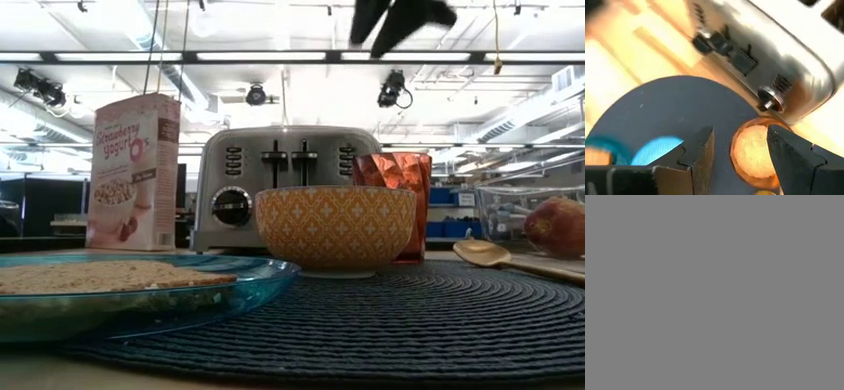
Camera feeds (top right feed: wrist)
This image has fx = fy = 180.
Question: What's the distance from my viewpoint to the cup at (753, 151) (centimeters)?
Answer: 24.9 cm, roughly.

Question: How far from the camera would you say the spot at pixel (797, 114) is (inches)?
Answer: 10.3 in or so.

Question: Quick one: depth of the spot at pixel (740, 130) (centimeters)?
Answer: 24.4 cm or so.

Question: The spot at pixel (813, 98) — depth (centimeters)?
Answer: Around 20.0 cm.

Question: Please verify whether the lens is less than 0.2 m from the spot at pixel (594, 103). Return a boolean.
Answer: False

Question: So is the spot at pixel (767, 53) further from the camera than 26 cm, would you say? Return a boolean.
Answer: False

